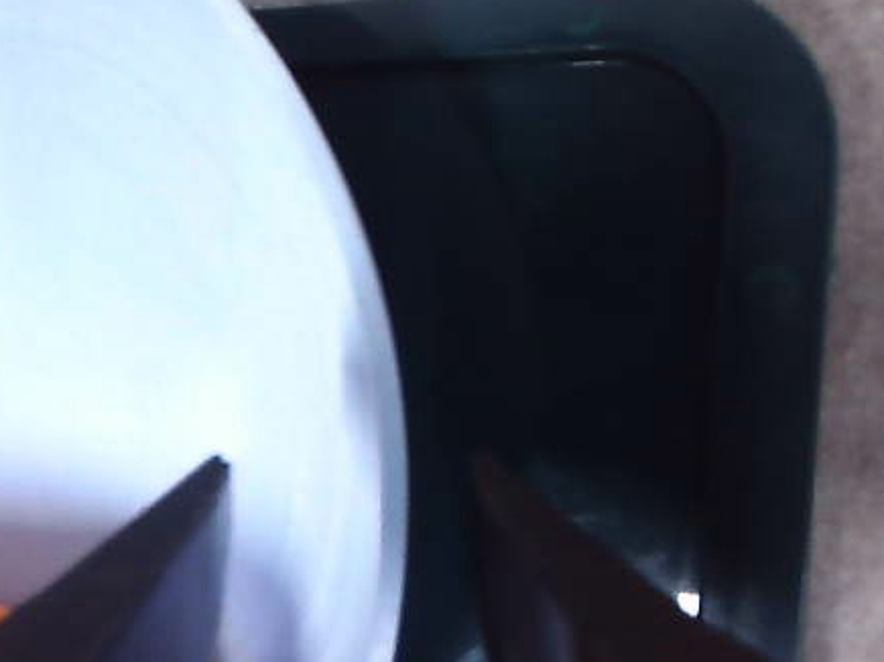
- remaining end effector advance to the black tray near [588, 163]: 2 centimetres
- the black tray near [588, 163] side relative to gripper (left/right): right
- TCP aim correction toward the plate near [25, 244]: left by 6 centimetres; up by 1 centimetre
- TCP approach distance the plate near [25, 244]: 7 centimetres
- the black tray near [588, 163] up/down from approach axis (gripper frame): up by 4 centimetres
